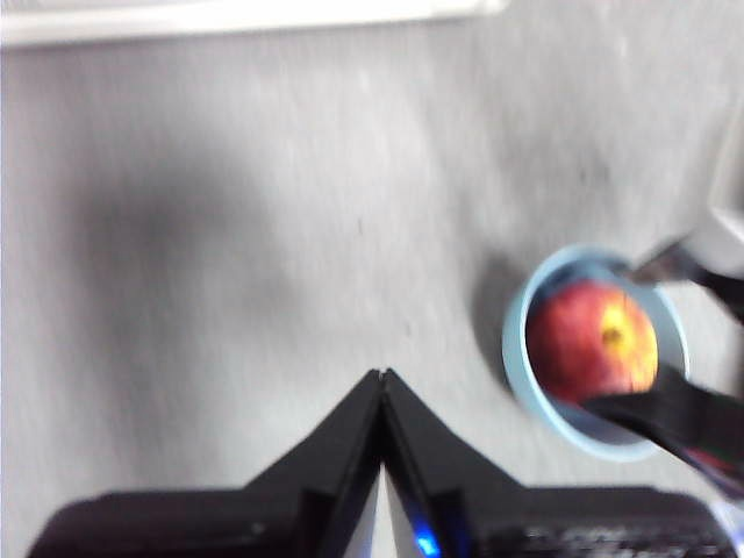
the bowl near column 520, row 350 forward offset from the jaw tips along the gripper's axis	16cm.
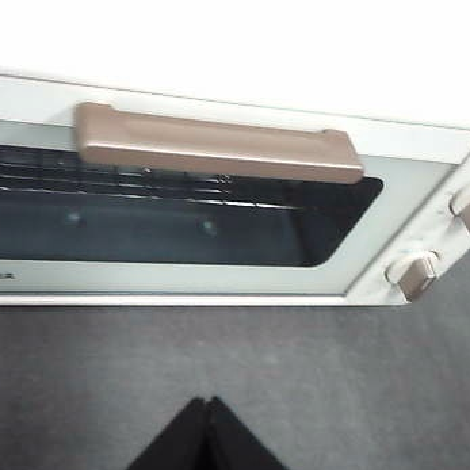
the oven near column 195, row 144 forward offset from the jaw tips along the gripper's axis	17cm.
